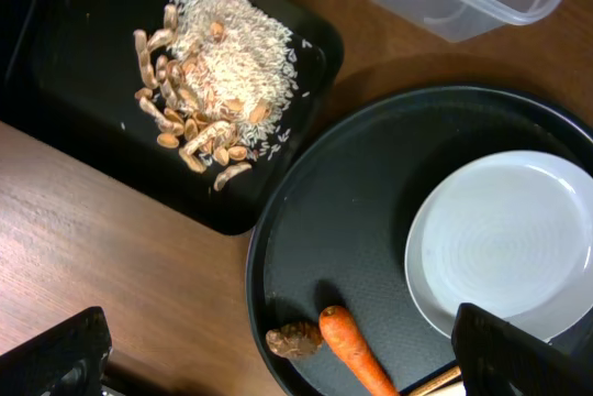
Q: After turning this image 90 degrees to the left, is the shallow black rectangular tray at x=47, y=73 in the bottom or top half?
A: bottom
Q: To bring the carrot and the gripper together by moving only the gripper, which way should it go in the camera view: right or left?
A: right
Q: Would nudging the carrot a little to the right in the camera's view make the gap between the carrot and the gripper larger or smaller?
A: larger
Q: If the robot was trying to centre the shallow black rectangular tray at x=47, y=73, did its aim overshoot to the right?
A: yes
